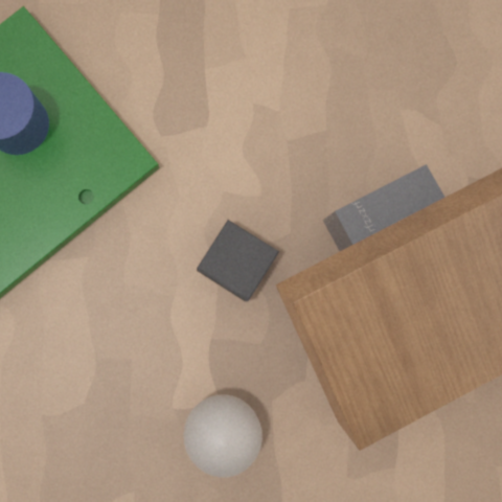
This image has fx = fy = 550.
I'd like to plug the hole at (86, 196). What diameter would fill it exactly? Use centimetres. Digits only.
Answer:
0.9
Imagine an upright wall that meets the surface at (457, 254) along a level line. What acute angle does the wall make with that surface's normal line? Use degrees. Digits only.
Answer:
23
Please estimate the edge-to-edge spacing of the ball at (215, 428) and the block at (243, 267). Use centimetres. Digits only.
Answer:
5.3
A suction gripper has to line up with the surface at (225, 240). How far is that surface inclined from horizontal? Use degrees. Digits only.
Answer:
0
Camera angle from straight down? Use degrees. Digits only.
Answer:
8
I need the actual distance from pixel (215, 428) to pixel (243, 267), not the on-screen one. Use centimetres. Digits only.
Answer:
8.7
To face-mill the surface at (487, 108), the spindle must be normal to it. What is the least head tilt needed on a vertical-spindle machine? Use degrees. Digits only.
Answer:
0
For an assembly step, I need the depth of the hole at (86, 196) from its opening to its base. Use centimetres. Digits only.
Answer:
0.5
